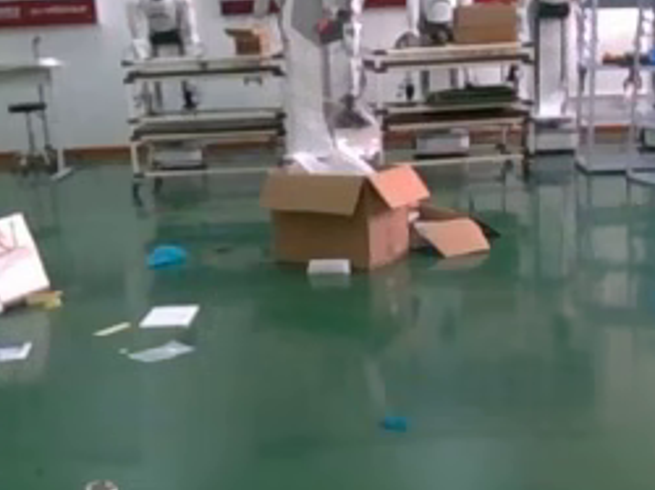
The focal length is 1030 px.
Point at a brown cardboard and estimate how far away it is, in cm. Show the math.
Pixel: (328, 216)
Edge pixels: (274, 222), (408, 216)
Size in pixels = √((408 - 274)² + (222 - 216)²) = 134 px
Real size ≈ 58.2 cm
Distance = focal length × real size / size in pixels = 1030 × 58.2 / 134 = 447.4 cm
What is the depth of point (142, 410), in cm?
320.5
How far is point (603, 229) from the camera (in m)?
5.284
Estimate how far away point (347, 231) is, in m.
4.370
